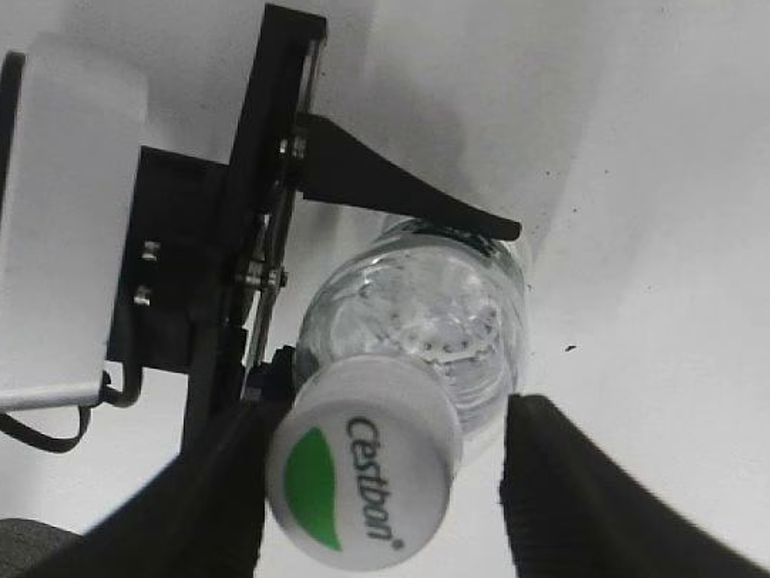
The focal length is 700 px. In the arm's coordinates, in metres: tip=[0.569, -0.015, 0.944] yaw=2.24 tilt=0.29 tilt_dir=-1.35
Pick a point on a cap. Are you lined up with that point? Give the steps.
Cap: at (357, 479)
Where the gripper would land: (385, 449)
Error right in the picture ~ 0.000 m
Error up in the picture ~ 0.004 m
Picture right, in the arm's axes = (cos(yaw), sin(yaw)) = (cos(2.24), sin(2.24)) = (-0.620, 0.784)
Picture up, in the arm's axes = (-sin(yaw), cos(yaw)) = (-0.784, -0.620)
Move = error right * picture right + error up * picture up = 0.000 * (-0.620, 0.784) + 0.004 * (-0.784, -0.620) = (-0.003, -0.002) m
Goal = tip + move = (0.569, -0.015) + (-0.003, -0.002) = (0.566, -0.017) m
Distance to move = sqrt((-0.003)**2 + (-0.002)**2) = 0.004 m
Lined up (within 0.02 m)? 0.004 < 0.02, so yes
